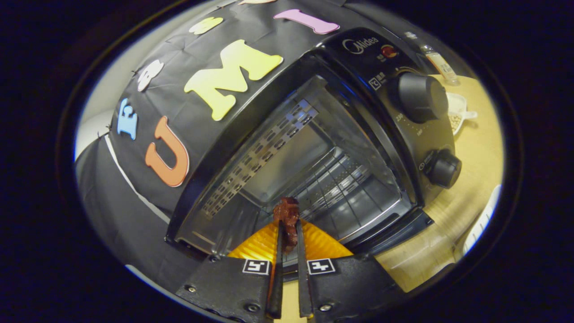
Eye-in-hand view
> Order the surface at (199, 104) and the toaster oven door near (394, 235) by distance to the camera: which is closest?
The toaster oven door near (394, 235)
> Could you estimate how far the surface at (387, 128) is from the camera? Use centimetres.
7 centimetres
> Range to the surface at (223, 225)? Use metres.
0.20 metres
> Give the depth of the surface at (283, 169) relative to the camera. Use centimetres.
29 centimetres
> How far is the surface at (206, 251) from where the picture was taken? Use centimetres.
13 centimetres
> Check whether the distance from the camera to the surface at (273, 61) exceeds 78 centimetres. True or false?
False
